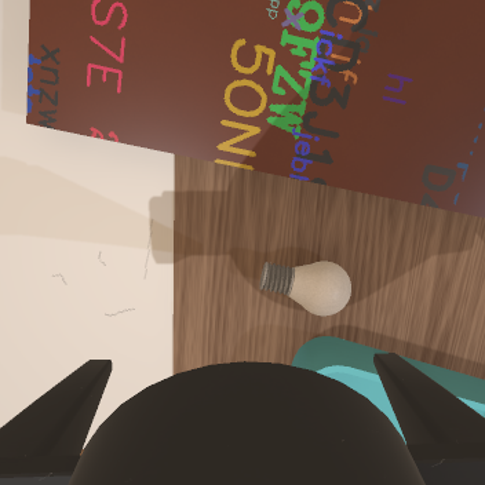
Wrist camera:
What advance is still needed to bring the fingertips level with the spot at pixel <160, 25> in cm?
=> About 5.7 cm
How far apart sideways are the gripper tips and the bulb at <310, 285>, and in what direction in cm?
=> Right by 2.6 cm
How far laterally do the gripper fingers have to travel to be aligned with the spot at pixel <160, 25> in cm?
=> Left by 2.6 cm
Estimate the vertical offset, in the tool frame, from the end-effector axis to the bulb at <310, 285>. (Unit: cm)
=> Up by 0.8 cm
